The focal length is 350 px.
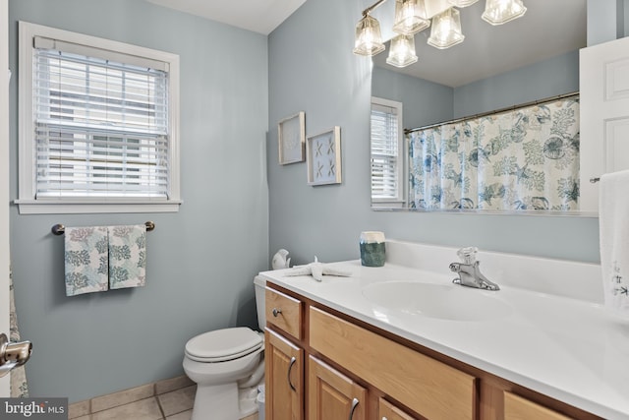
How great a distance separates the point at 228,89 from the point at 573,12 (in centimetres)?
201

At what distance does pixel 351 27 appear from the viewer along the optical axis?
1.80 metres

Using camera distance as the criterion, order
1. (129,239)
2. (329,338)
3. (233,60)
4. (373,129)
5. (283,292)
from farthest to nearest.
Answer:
(233,60) → (129,239) → (373,129) → (283,292) → (329,338)

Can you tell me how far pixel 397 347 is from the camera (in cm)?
82

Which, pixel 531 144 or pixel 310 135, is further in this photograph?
pixel 310 135

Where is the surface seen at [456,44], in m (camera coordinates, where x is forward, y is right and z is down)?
(1.35, 0.55, -0.64)

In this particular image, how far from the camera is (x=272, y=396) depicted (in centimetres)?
137

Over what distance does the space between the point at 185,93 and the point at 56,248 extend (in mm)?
1202

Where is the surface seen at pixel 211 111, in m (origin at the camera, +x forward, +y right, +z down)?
(2.39, -0.71, -0.68)

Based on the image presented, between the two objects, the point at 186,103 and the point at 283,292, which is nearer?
the point at 283,292

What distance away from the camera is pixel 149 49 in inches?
85.7

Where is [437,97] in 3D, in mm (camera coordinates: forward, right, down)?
(1416, 505, -459)

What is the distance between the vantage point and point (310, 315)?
44.9 inches

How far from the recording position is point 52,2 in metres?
1.91

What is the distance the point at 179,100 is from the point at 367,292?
1.84m

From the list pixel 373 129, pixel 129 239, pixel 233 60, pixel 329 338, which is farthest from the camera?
pixel 233 60

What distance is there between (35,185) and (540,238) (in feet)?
7.79

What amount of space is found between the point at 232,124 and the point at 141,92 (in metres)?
0.60

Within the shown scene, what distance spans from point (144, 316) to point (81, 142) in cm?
111

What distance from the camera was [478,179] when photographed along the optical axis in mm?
1266

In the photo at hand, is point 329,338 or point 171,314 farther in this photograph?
point 171,314

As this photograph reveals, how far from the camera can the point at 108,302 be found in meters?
2.07

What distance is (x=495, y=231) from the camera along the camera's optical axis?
1.22 metres
